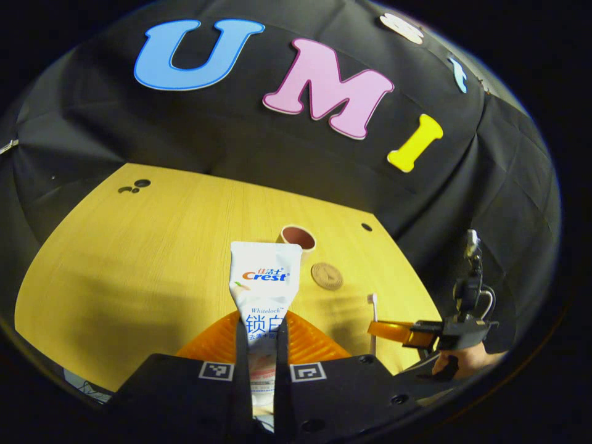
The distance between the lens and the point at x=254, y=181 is 68.7cm.
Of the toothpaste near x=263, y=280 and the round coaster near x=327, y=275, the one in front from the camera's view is the toothpaste.
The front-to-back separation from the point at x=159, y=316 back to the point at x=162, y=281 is 5.4cm.
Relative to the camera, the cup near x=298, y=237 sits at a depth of 43.1cm.
